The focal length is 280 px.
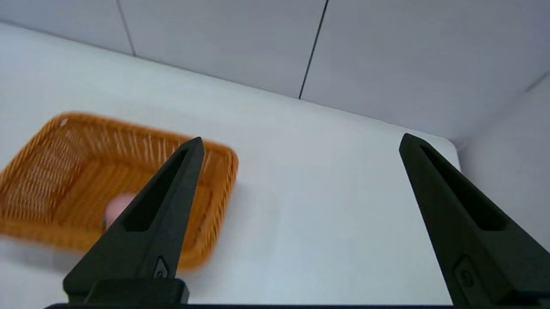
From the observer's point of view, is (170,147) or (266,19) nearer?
(170,147)

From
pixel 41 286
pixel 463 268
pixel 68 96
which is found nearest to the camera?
pixel 463 268

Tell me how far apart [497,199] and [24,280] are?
76.1cm

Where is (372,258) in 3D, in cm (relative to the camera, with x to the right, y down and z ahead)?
(15.9, 16.7, 45.2)

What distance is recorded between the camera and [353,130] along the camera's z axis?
2.036 ft

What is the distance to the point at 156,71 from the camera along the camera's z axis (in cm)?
64.4

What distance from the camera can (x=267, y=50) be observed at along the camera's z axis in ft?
1.843

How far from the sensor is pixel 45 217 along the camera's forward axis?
1.322 feet

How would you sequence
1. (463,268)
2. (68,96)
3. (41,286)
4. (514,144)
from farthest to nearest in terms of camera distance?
(68,96)
(514,144)
(41,286)
(463,268)

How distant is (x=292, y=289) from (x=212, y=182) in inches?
8.24

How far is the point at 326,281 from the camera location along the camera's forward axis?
421 mm

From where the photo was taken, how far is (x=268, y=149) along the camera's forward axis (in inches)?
21.92

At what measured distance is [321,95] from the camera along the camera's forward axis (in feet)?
2.041

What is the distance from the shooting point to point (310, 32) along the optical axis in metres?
0.510

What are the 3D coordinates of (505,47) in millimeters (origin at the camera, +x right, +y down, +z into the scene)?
(380, -179, 454)

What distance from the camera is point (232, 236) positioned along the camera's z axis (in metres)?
0.442

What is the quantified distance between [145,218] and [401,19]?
0.509 m

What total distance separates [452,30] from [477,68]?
9.5cm

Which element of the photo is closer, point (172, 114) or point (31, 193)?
point (31, 193)

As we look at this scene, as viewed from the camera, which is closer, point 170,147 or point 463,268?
point 463,268

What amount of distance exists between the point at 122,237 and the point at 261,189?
1.395ft

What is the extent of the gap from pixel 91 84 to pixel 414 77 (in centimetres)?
66.9

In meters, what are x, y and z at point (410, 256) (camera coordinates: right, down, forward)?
(0.228, 0.169, 0.462)
